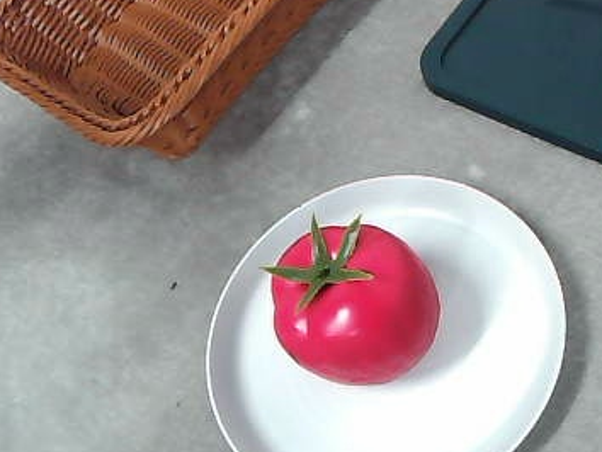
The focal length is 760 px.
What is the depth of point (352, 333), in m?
0.343
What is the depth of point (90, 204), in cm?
51.1
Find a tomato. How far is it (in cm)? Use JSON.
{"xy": [354, 305], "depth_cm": 34.2}
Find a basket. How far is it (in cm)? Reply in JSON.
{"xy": [164, 24], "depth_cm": 55.4}
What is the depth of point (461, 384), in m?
0.376
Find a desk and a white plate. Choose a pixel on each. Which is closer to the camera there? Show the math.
Desk: pixel (5, 259), depth ≈ 51.3 cm
White plate: pixel (463, 413), depth ≈ 37.0 cm
Depths: 37.0 < 51.3
Closer: white plate
